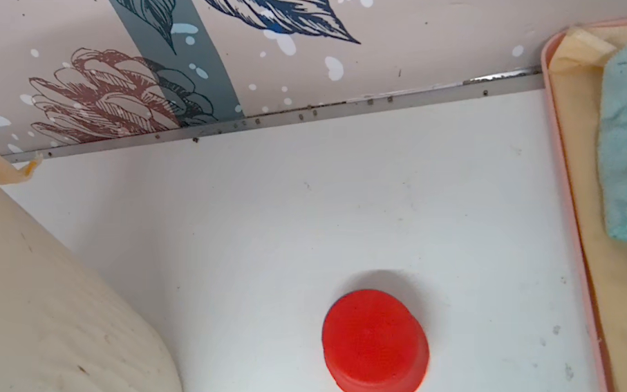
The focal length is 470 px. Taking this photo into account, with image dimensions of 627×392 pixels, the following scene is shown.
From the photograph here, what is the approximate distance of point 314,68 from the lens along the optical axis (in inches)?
19.37

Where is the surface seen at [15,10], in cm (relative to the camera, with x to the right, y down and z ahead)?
(-31.6, -18.6, 43.3)

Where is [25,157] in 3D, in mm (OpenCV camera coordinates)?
(-431, -54, 622)

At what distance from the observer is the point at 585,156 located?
0.402 metres

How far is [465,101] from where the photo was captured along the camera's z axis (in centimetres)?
45.9

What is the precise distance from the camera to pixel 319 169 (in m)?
0.458

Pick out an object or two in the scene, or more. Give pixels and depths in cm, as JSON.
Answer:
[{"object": "pink tray", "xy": [580, 260], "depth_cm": 36.2}, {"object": "loose red lid", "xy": [374, 347], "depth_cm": 34.1}]

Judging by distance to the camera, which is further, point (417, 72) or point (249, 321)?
point (417, 72)

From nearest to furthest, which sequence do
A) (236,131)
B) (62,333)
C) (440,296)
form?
(62,333), (440,296), (236,131)

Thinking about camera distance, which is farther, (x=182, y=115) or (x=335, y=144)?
(x=182, y=115)

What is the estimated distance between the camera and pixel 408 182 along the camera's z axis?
43.1cm

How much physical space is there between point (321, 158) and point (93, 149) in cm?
32.2

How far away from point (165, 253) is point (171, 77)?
0.623 ft

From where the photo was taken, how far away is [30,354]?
0.643ft

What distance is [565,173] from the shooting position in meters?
0.397

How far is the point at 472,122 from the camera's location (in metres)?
0.448

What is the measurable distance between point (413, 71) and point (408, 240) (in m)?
0.174

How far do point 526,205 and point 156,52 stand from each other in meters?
0.369
